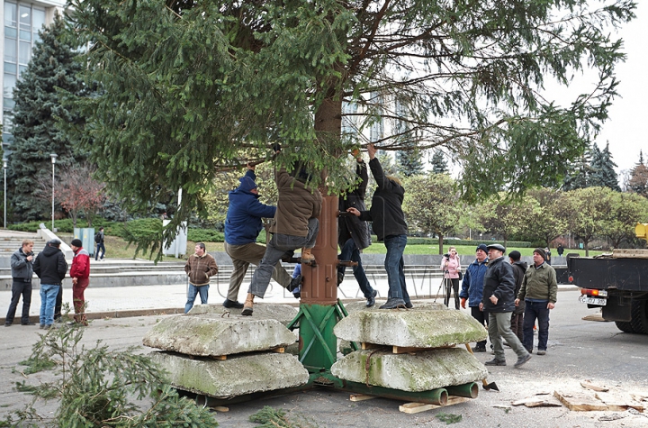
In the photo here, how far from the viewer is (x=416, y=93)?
8.43m

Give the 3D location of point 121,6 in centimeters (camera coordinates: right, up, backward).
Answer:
(-217, 221, -656)

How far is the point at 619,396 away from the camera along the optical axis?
7062mm

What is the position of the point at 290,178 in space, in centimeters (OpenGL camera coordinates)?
(-38, 40, -690)

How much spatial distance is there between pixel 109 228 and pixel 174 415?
3997 centimetres

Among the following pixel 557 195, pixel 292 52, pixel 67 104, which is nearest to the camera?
pixel 292 52

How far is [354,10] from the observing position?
22.7 feet

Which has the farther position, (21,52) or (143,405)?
(21,52)

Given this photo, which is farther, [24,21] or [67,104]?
[24,21]

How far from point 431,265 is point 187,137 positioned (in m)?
33.6

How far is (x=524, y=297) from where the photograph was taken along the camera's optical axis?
11.0 m

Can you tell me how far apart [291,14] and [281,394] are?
4.09 m

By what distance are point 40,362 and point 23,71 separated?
154ft

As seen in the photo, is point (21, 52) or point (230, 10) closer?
point (230, 10)

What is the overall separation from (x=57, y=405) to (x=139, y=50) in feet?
13.2

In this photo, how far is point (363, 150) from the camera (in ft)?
26.5

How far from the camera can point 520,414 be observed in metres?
6.29

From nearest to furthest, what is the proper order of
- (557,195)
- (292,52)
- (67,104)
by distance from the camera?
(292,52) → (67,104) → (557,195)

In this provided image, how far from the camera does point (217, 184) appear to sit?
34062 millimetres

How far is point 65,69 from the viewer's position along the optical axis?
4494 cm

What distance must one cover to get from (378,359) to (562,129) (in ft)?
10.8

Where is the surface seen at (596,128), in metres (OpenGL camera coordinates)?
(3.20, 1.01, -7.21)

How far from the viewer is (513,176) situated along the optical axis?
7863 millimetres
